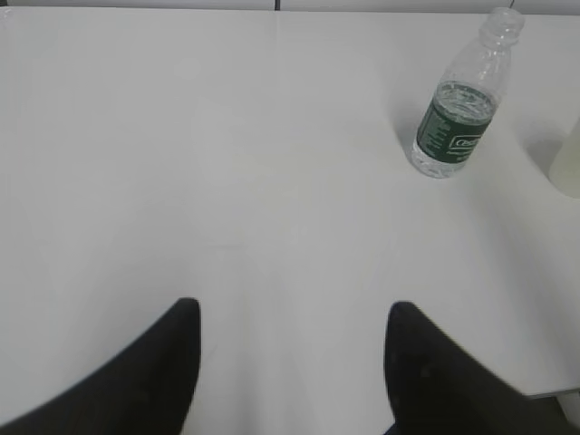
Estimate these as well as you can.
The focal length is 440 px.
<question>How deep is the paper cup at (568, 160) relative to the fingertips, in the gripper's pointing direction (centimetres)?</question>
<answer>Around 34.2 centimetres to go.</answer>
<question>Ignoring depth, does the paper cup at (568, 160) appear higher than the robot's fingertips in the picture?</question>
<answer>Yes.</answer>
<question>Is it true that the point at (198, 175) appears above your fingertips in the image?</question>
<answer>Yes.</answer>
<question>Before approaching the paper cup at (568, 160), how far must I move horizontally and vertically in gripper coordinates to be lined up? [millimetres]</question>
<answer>Move the gripper 278 millimetres to the right and 51 millimetres down.</answer>
